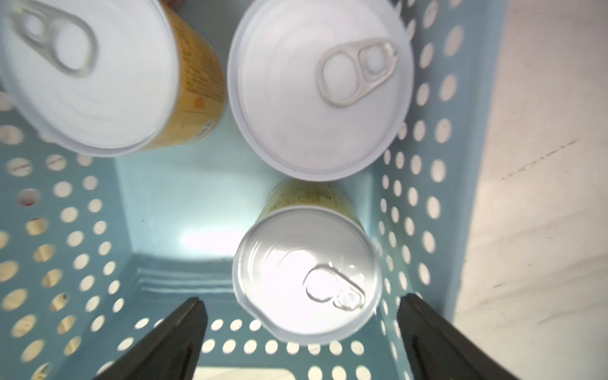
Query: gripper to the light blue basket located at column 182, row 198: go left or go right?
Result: Left.
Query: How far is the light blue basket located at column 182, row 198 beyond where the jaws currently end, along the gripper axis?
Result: 8.0 cm.
